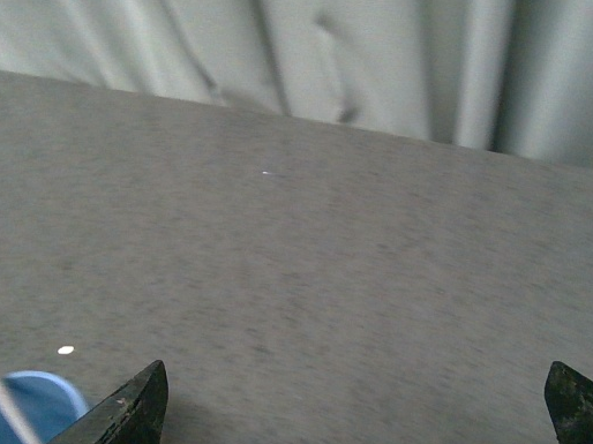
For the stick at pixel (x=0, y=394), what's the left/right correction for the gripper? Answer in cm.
left by 15.0cm
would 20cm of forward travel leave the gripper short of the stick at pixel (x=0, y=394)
no
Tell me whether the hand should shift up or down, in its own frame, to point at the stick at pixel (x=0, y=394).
down
